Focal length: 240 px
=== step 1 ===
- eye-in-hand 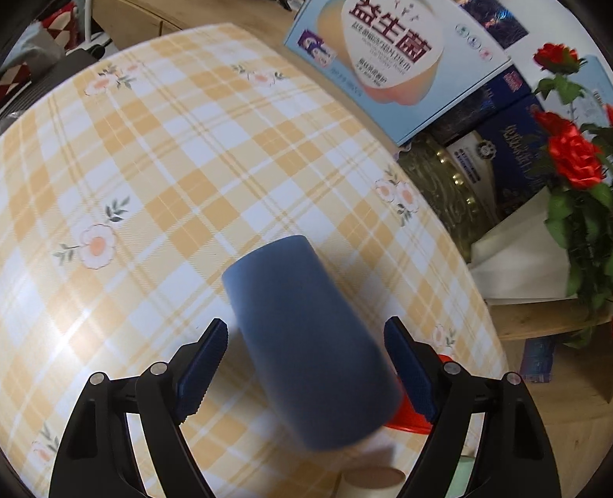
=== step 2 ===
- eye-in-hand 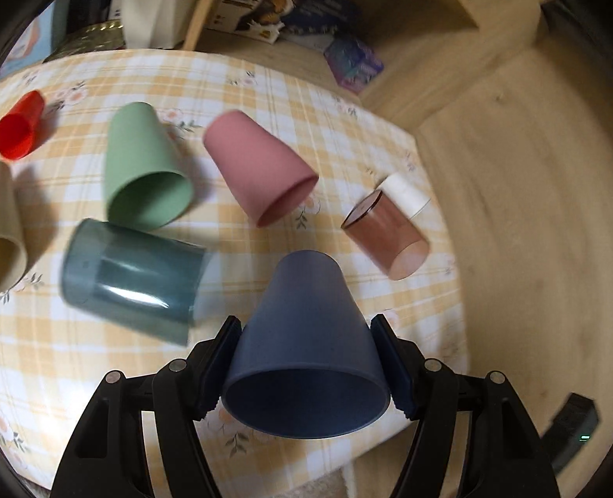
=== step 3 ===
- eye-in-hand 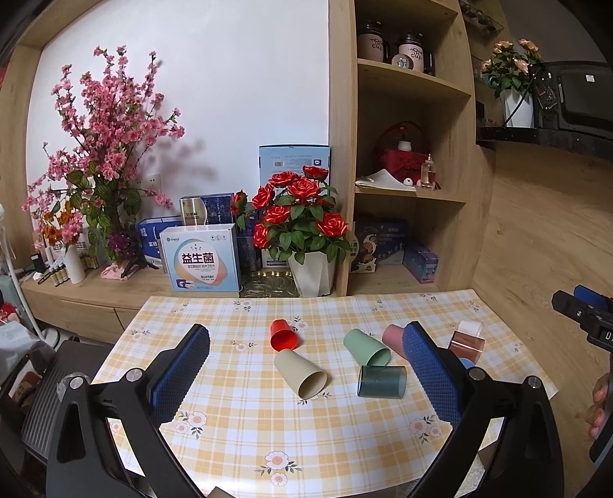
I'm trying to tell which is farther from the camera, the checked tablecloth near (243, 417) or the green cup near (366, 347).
The farther one is the green cup.
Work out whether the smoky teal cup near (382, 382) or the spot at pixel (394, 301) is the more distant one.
The spot at pixel (394, 301) is farther.
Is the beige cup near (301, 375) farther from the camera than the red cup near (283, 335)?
nope
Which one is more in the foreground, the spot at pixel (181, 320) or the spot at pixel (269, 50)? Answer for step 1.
I'd say the spot at pixel (181, 320).
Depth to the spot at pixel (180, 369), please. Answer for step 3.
7.5 centimetres.
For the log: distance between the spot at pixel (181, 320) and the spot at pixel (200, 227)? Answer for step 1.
approx 6.1 centimetres
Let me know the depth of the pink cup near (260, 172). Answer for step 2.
Roughly 17.5 centimetres from the viewpoint.
